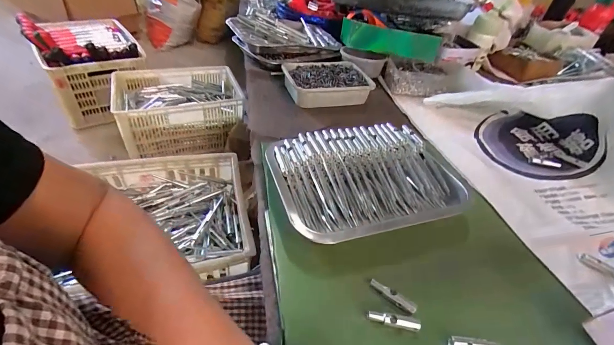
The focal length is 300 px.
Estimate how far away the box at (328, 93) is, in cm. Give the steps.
Opposite edges: (284, 86), (375, 83)
Real size ≈ 19.5 cm
Apparent size = √((375 − 284)² + (86 − 83)²) = 91 px
Depth = focal length × real size ÷ apparent size = 300 × 19.5 ÷ 91 = 64.3 cm
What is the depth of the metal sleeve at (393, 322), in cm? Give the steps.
Opposite edges: (366, 314), (421, 326)
Real size ≈ 5.5 cm
Apparent size = √((421 − 366)² + (326 − 314)²) = 56 px
Depth = focal length × real size ÷ apparent size = 300 × 5.5 ÷ 56 = 29.5 cm
